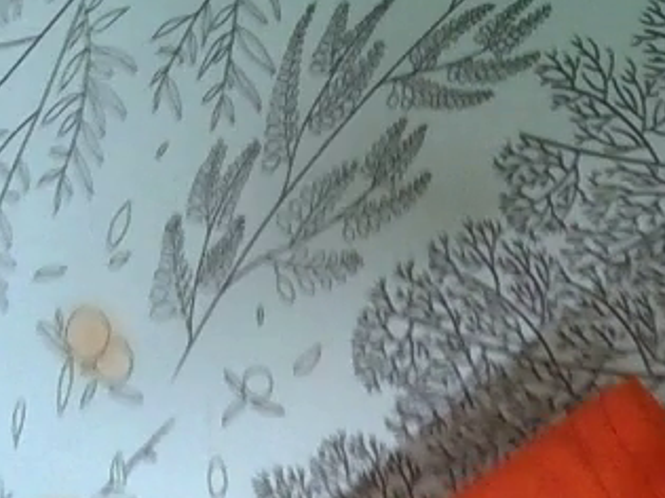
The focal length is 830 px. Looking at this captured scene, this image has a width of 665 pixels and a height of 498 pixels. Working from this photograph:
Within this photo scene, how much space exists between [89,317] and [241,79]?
53 millimetres

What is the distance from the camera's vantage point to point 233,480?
15.1cm

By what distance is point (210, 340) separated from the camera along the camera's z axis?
0.503ft

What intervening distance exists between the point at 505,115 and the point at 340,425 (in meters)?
0.06

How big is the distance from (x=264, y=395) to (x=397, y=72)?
0.06m

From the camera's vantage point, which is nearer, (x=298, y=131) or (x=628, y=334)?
(x=628, y=334)

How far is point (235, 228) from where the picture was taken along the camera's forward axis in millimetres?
151

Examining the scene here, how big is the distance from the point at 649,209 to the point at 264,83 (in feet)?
0.23

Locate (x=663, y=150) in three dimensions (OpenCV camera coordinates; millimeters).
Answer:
(51, -15, 123)

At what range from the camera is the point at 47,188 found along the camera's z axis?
167 mm

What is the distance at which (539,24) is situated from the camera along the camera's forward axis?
13.1cm

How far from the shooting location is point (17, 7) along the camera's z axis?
0.557ft

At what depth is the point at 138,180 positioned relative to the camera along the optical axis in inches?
6.27

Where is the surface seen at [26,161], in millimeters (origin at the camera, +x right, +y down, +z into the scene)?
(-57, -16, 169)

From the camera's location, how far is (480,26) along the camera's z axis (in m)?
0.14

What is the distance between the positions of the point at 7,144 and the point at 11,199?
1.0 centimetres

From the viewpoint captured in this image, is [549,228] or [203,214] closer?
[549,228]

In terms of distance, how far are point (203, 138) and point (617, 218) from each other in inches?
2.91

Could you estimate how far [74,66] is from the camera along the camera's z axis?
0.17 metres

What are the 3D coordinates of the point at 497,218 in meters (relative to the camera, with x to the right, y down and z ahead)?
(0.027, -0.005, 0.133)

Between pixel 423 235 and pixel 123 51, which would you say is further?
pixel 123 51
